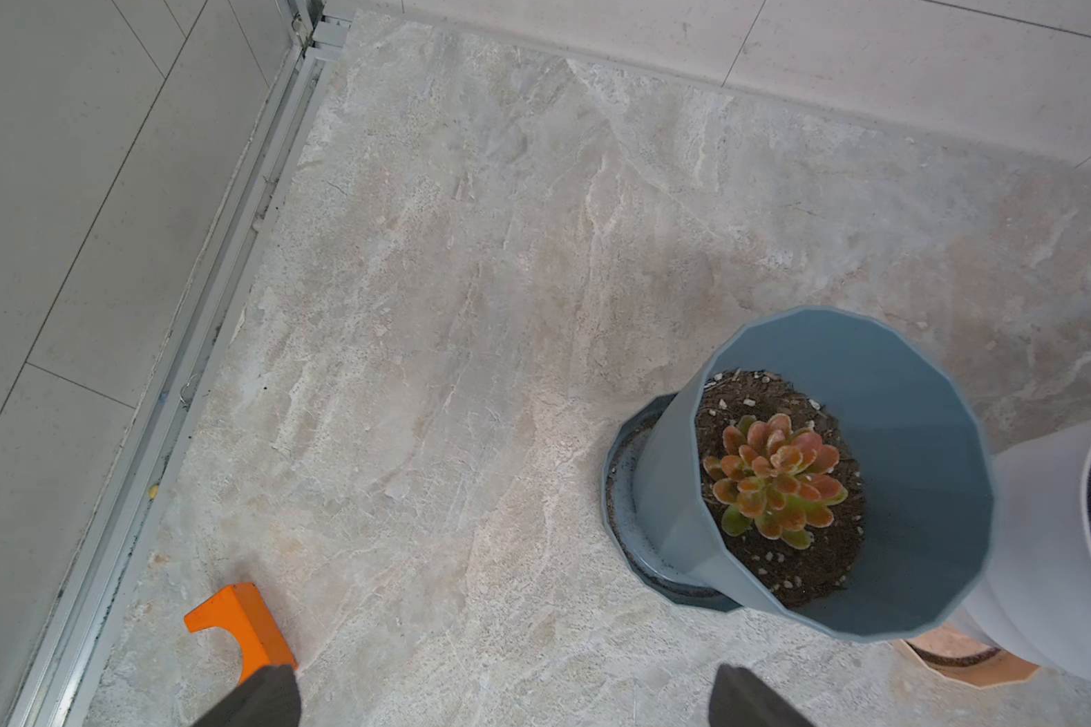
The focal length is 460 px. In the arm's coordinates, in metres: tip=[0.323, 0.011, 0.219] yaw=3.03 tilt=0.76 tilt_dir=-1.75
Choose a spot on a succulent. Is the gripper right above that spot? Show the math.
Succulent: at (774, 487)
Spot straight below the gripper: (484, 602)
Gap right in the image ≈ 0.142 m
Gap up in the image ≈ 0.056 m
Image right, in the arm's axes = (cos(yaw), sin(yaw)) = (cos(3.03), sin(3.03)) = (-0.994, 0.111)
Image up, in the arm's axes = (-sin(yaw), cos(yaw)) = (-0.111, -0.994)
Move = gap right × image right + gap up × image up = 0.142 × (-0.994, 0.111) + 0.056 × (-0.111, -0.994) = (-0.147, -0.040) m
New position = tip + move = (0.323, 0.011) + (-0.147, -0.040) = (0.176, -0.029) m
Distance to move = √((-0.147)² + (-0.040)²) = 0.152 m
Lined up (within 0.02 m)? 0.152 ≥ 0.02, so no
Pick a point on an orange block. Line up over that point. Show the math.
Orange block: at (235, 611)
Spot straight below the gripper: (484, 602)
Gap right in the image ≈ -0.141 m
Gap up in the image ≈ -0.001 m
Image right, in the arm's axes = (cos(yaw), sin(yaw)) = (cos(3.03), sin(3.03)) = (-0.994, 0.111)
Image up, in the arm's axes = (-sin(yaw), cos(yaw)) = (-0.111, -0.994)
Move = gap right × image right + gap up × image up = -0.141 × (-0.994, 0.111) + (-0.001) × (-0.111, -0.994) = (0.140, -0.015) m
New position = tip + move = (0.323, 0.011) + (0.140, -0.015) = (0.463, -0.004) m
Distance to move = √(0.140² + (-0.015)²) = 0.141 m
Lined up already (within 0.02 m)? 0.141 ≥ 0.02, so no
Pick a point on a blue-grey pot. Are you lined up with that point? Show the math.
Blue-grey pot: at (912, 432)
Spot straight below the gripper: (484, 602)
Gap right in the image ≈ 0.214 m
Gap up in the image ≈ 0.082 m
Image right, in the arm's axes = (cos(yaw), sin(yaw)) = (cos(3.03), sin(3.03)) = (-0.994, 0.111)
Image up, in the arm's axes = (-sin(yaw), cos(yaw)) = (-0.111, -0.994)
Move = gap right × image right + gap up × image up = 0.214 × (-0.994, 0.111) + 0.082 × (-0.111, -0.994) = (-0.222, -0.058) m
New position = tip + move = (0.323, 0.011) + (-0.222, -0.058) = (0.101, -0.047) m
Distance to move = √((-0.222)² + (-0.058)²) = 0.229 m
Lined up (within 0.02 m)? 0.229 ≥ 0.02, so no
